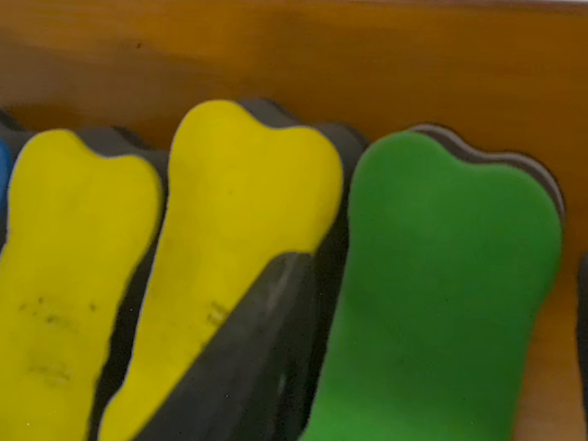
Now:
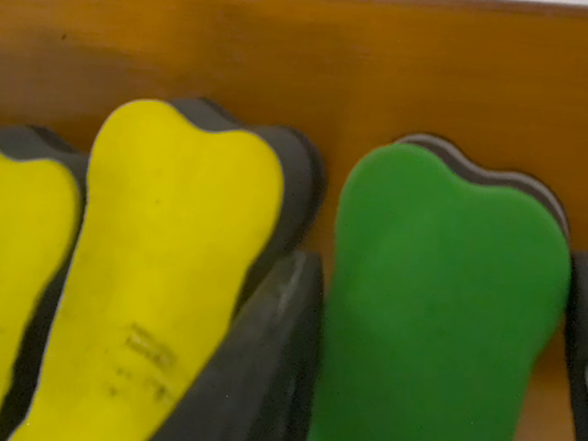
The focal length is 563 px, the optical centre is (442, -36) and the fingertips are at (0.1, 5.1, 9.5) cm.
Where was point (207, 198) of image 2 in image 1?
[274, 188]
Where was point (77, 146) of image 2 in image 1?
[155, 144]
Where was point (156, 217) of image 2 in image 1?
[230, 206]
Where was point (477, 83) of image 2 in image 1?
[517, 80]
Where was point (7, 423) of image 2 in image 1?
[106, 389]
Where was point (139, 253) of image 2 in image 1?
[216, 238]
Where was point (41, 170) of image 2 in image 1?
[127, 165]
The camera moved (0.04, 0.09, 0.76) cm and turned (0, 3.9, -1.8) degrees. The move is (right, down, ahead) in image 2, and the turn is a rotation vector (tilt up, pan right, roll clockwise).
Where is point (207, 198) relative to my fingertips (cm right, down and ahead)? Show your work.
In image 1: (274, 188)
Lens distortion: small, but non-square pixels can throw off triangulation
Depth ≈ 10.0 cm
Right of the camera ≈ -4.2 cm
Down from the camera ≈ 3.9 cm
Offset = (right, down, depth) − fingertips = (-4.2, 3.9, 10.0) − (0.1, 5.1, 9.5) = (-4.3, -1.2, 0.5) cm
Between the fingers? maybe
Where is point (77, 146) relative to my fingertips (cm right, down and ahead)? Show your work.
In image 1: (155, 144)
Lens distortion: small
With the camera's turn undone = (155, 144) rotated by (0, -3.9, 1.8) degrees = (99, 141)
Disparity in x = 99 − 77 = 22 px
Pixels from centre = 99 − 442 = -343 px
Depth = (focal length × move right − pixels from centre × move ahead) ÷ disparity = (563 × 0.04 − (-343) × 0.76) ÷ 22 = (22.52 − (-260.68)) ÷ 22 = 283.2 ÷ 22 = 12.9 cm
Right of the camera ≈ -8.4 cm
Down from the camera ≈ 3.9 cm
Offset = (right, down, depth) − fingertips = (-8.4, 3.9, 12.9) − (0.1, 5.1, 9.5) = (-8.5, -1.2, 3.4) cm
Between the fingers? no
